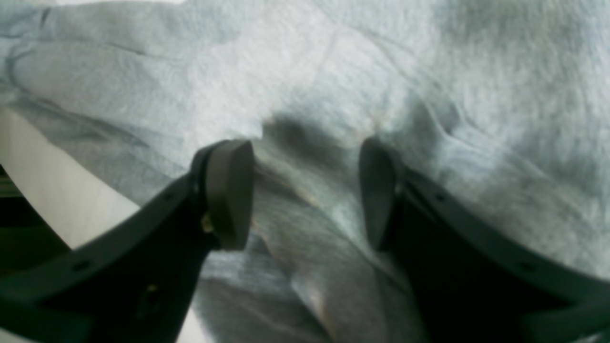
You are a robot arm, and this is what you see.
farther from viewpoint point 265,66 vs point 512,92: Point 265,66.
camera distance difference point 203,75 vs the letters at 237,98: No letters visible.
